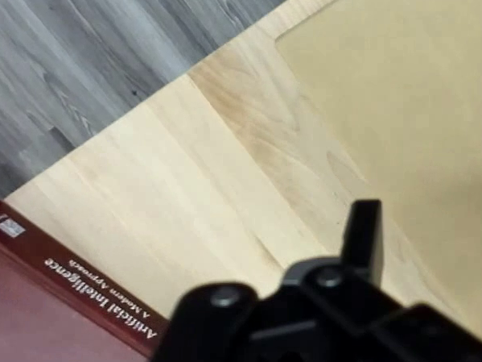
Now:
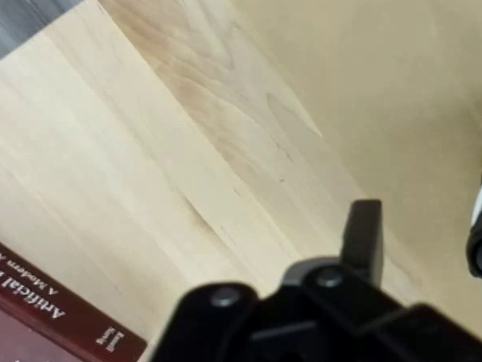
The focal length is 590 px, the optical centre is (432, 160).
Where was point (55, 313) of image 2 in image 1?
[149, 333]
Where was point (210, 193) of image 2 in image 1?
[278, 233]
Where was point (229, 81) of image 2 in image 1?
[296, 142]
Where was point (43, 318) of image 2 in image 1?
[140, 338]
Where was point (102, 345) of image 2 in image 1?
hidden
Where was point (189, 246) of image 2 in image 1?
[259, 277]
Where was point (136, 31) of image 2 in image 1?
[220, 102]
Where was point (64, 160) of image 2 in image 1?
[158, 206]
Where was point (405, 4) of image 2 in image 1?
[445, 94]
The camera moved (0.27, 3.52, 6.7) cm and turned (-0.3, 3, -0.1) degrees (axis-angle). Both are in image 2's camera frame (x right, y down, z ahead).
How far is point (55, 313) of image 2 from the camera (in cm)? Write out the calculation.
In image 1: (149, 333)
Lens distortion: small
Corrected for the turn = (149, 333) rotated by (0.3, -3, 0.1) degrees = (110, 334)
Disparity in x = 110 − 55 = 55 px
Pixels from centre = 110 − 432 = -322 px
Depth = (focal length × move right − pixels from centre × move ahead) ÷ disparity = (590 × 0.27 − (-322) × 6.7) ÷ 55 = (159.3 − (-2157.4)) ÷ 55 = 2316.7 ÷ 55 = 42.1 cm
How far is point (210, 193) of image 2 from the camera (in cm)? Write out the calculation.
In image 1: (278, 233)
Lens distortion: small
Corrected for the turn = (278, 233) rotated by (0.3, -3, 0.1) degrees = (244, 231)
Disparity in y = 231 − 193 = 38 px
Pixels from centre = 231 − 160 = 71 px
Depth = (focal length × move down − pixels from centre × move ahead) ÷ disparity = (590 × 3.52 − 71 × 6.7) ÷ 38 = (2076.8 − 475.7) ÷ 38 = 1601.1 ÷ 38 = 42.1 cm
